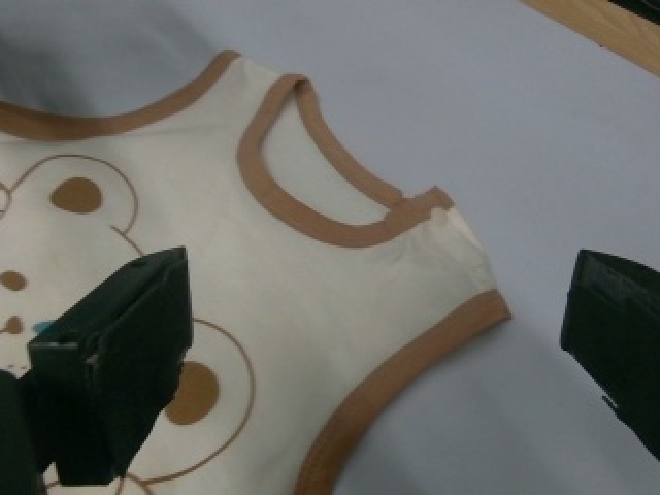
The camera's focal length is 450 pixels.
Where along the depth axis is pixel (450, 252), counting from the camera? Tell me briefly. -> Close to 199 millimeters.
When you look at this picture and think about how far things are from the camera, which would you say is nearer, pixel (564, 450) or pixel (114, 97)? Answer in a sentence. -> Pixel (564, 450) sits closer.
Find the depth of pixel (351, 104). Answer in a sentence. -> It's roughly 256 millimeters from the lens.
